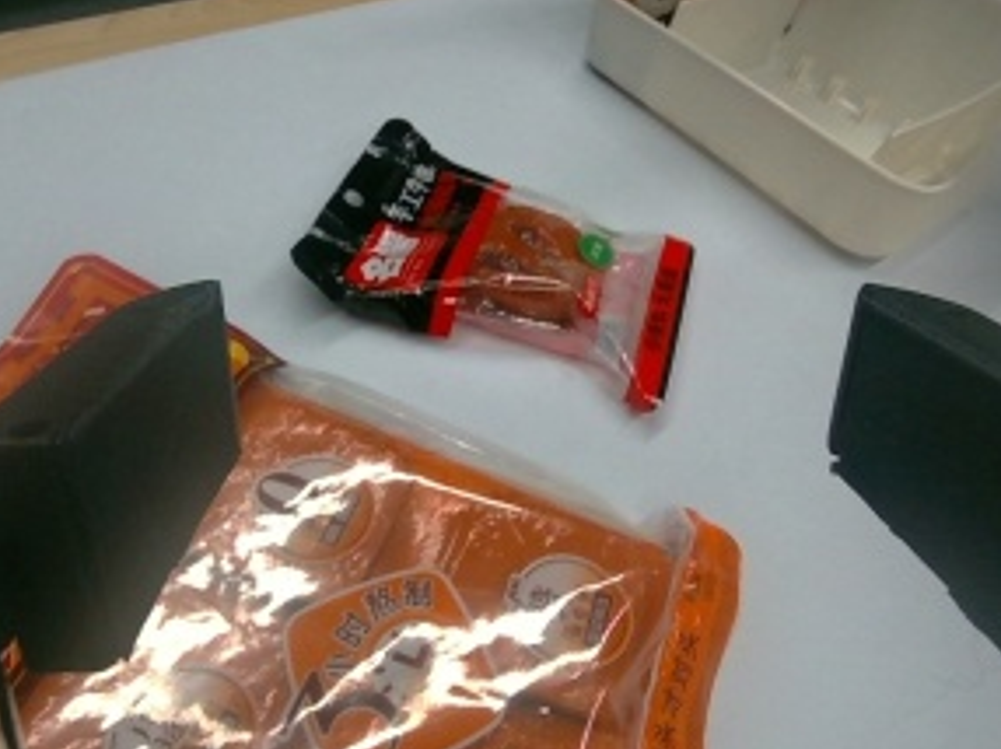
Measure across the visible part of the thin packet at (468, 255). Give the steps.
Real size ≈ 15.3 cm
Edge pixels: (330, 196), (674, 344)
Size in the image = √((674 − 330)² + (344 − 196)²) = 374 px
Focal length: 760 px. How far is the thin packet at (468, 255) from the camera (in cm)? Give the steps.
Depth = focal length × real size / size in the image = 760 × 15.3 / 374 = 31.1 cm
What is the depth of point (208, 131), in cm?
35.8
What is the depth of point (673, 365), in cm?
31.3
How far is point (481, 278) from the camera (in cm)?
29.5
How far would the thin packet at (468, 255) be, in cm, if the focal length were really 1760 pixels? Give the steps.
Depth = focal length × real size / size in the image = 1760 × 15.3 / 374 = 72.0 cm
